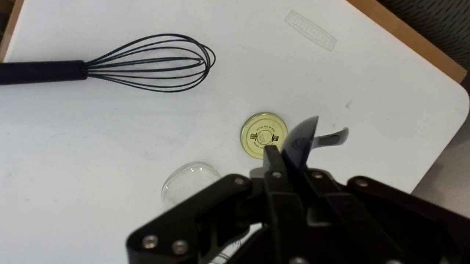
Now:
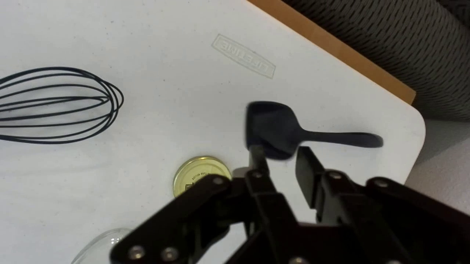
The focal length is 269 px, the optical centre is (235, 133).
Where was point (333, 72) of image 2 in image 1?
[388, 48]
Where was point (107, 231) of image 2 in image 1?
[190, 162]
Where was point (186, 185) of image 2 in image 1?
[251, 134]
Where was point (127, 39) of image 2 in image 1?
[219, 12]
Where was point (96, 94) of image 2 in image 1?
[193, 56]
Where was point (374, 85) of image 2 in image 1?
[425, 63]
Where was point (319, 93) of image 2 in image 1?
[372, 67]
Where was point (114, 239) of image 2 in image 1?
[194, 169]
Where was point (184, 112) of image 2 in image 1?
[256, 75]
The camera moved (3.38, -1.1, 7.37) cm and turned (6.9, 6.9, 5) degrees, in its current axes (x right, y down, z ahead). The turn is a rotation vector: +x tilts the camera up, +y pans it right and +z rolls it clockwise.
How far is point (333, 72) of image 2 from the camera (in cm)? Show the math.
Match in image 1: (388, 48)
Lens distortion: small
Without the rotation = (388, 48) rotated by (-6.9, -6.9, -5) degrees = (338, 76)
Shift in x = 338 - 333 = 5 px, too small to triangulate
Estimated depth ≈ 32.8 cm
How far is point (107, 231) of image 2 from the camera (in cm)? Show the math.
Match in image 1: (190, 162)
Lens distortion: small
Without the rotation = (190, 162) rotated by (-6.9, -6.9, -5) degrees = (159, 202)
Shift in x = 159 - 107 = 52 px
Pixels from centre = 159 - 235 = -76 px
Depth = (focal length · move right - pixels from centre · move ahead) / shift = (269 · 3.38 - (-76) · 7.37) / 52 = (909.22 - (-560.12)) / 52 = 1469.34 / 52 = 28.3 cm
